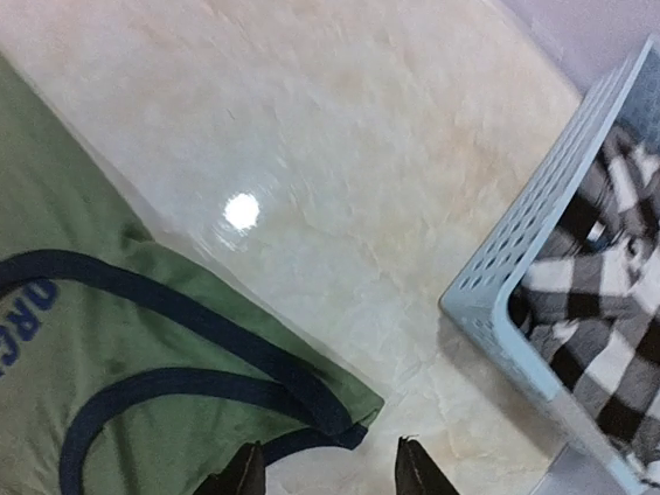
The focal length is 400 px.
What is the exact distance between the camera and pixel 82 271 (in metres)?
0.215

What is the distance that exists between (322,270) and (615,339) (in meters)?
0.220

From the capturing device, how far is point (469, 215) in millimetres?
262

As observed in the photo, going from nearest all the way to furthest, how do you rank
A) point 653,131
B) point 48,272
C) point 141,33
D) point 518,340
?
point 518,340 < point 48,272 < point 141,33 < point 653,131

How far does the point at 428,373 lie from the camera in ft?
0.809

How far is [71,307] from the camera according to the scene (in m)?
0.213

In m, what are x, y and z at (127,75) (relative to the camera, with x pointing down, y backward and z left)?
(-0.120, -0.234, 0.139)

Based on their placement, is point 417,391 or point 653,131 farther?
point 653,131

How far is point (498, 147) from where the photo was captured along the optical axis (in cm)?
27.2

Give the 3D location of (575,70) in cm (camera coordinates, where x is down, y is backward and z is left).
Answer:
(-16.6, -29.9, -22.9)

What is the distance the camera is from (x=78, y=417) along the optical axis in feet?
0.671

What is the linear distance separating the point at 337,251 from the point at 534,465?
0.230m

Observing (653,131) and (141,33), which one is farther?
(653,131)

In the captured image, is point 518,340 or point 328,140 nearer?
point 518,340

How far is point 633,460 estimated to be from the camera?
191mm

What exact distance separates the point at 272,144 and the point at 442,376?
0.614 ft

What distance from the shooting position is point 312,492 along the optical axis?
0.226 m

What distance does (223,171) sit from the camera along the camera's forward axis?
0.239 metres

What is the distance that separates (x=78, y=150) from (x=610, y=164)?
1.294ft

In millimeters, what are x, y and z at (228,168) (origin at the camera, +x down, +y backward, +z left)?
(-49, -240, 63)

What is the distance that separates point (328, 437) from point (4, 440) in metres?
0.232

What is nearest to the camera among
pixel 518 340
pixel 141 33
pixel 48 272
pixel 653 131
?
pixel 518 340

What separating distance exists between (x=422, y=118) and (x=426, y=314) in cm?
13.4
